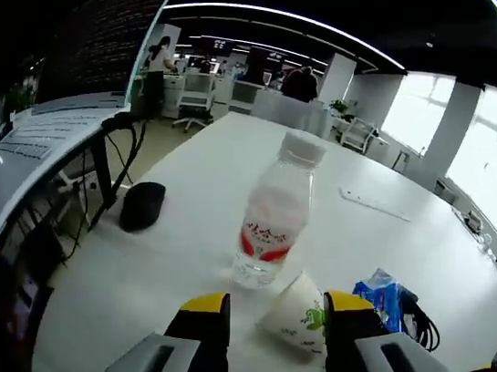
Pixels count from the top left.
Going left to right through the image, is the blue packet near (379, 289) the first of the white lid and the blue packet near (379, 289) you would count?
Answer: no
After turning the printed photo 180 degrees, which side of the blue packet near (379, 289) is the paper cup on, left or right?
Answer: right
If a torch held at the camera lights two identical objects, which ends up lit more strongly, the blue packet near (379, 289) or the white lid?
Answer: the white lid
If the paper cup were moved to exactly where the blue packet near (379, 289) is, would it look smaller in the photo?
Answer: yes
